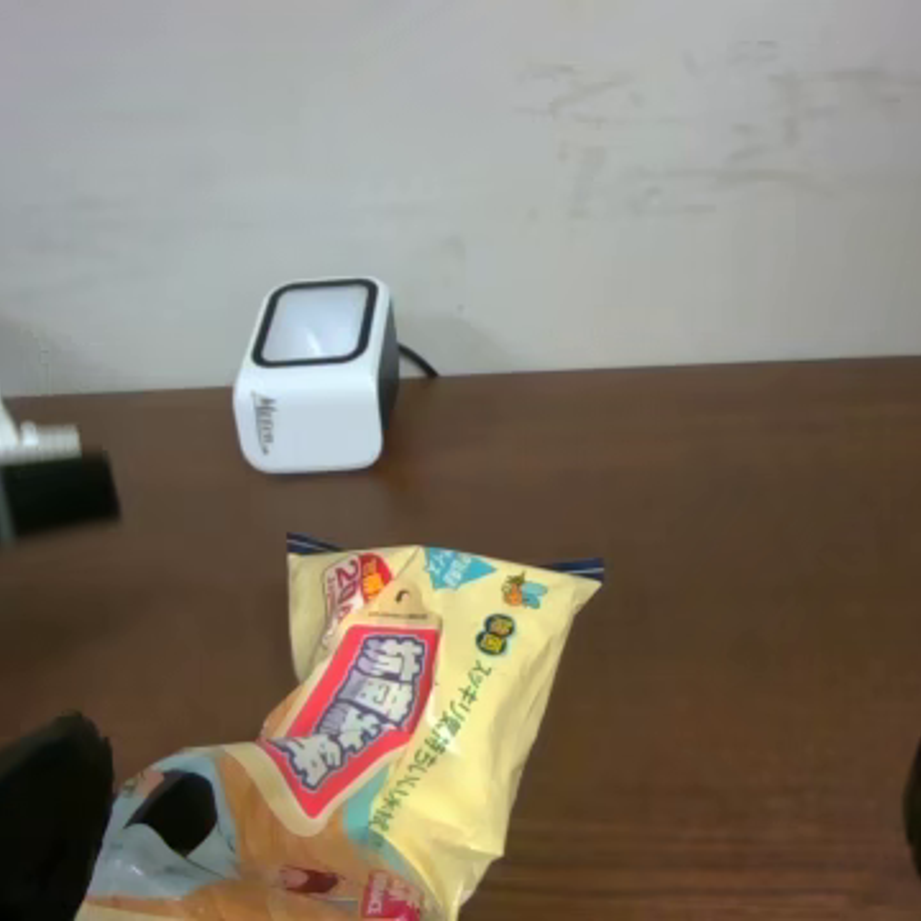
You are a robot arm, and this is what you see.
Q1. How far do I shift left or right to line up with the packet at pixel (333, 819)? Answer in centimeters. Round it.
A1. left by 5 centimeters

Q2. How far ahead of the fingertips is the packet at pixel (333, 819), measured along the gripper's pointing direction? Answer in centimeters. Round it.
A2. about 11 centimeters

